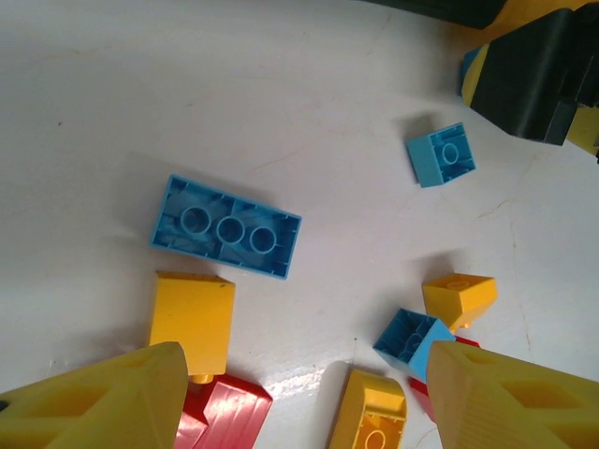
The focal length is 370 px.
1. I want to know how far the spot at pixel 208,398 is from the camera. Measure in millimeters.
167mm
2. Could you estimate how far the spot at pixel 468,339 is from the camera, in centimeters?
25.7cm
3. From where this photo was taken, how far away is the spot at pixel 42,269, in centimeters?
15.4cm
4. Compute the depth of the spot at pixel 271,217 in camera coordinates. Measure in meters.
0.179m
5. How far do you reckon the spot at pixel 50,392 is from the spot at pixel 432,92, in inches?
10.2in
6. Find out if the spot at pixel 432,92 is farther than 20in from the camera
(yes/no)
No
